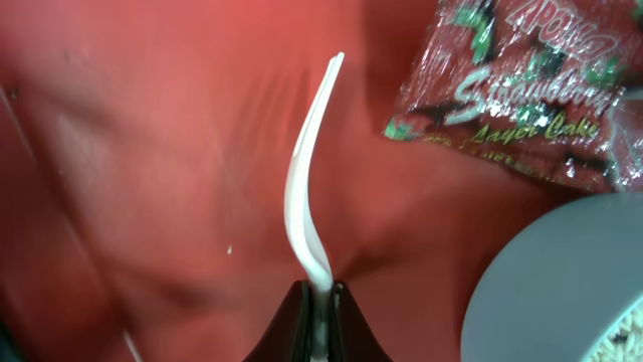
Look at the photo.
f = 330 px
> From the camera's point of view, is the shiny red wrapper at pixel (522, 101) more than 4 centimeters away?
yep
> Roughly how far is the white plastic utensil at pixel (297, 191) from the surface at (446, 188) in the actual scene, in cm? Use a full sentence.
The 3D distance between the white plastic utensil at pixel (297, 191) and the surface at (446, 188) comes to 4.7 centimeters.
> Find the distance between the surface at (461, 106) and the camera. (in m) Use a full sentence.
The surface at (461, 106) is at a depth of 0.086 meters.
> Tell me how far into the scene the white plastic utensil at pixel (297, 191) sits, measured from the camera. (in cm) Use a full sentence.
The range from the camera to the white plastic utensil at pixel (297, 191) is 9.6 centimeters.
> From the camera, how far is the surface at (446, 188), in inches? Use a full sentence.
Measured from the camera, the surface at (446, 188) is 4.0 inches away.
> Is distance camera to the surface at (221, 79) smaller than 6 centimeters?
nope
